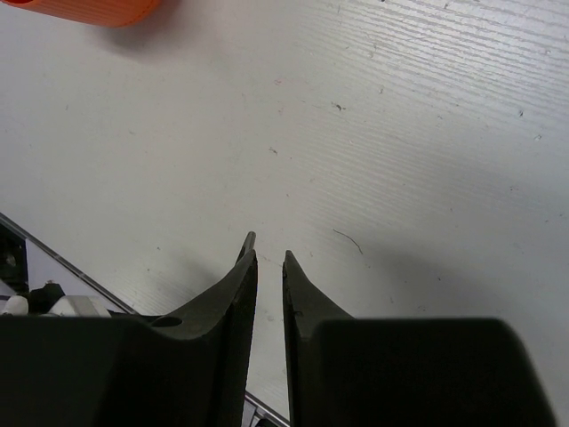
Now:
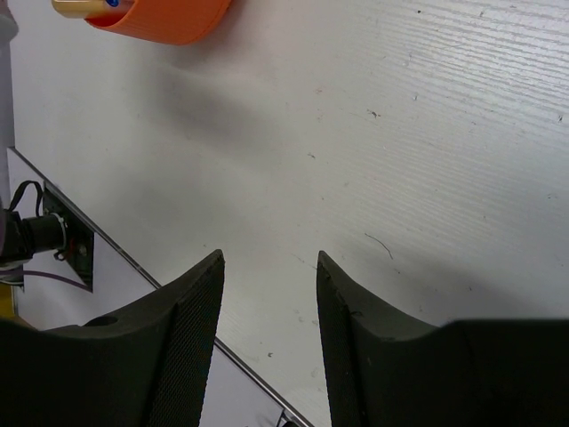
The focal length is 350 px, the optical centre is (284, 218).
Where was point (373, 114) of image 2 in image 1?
[338, 107]
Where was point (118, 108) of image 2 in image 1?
[41, 97]
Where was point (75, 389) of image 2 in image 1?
on the gripper
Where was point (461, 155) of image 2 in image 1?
[428, 149]
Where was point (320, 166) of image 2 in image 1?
[283, 162]
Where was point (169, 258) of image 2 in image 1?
[118, 263]
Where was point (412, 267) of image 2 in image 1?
[382, 261]
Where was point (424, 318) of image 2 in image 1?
[395, 309]
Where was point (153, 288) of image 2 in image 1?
[101, 297]
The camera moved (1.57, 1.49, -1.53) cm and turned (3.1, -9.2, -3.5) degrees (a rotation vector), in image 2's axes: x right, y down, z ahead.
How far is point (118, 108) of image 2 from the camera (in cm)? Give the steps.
Same point in image 1: (41, 97)
Lens distortion: small
With the camera's turn undone = (41, 97) rotated by (-3.1, 9.2, 3.5) degrees = (126, 116)
Disparity in x = 126 - 118 = 8 px, too small to triangulate
Depth by eye: about 46.1 cm
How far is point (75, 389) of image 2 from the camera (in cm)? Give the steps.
Same point in image 1: it moves with the camera, so can't triangulate
Depth by eye: about 4.8 cm
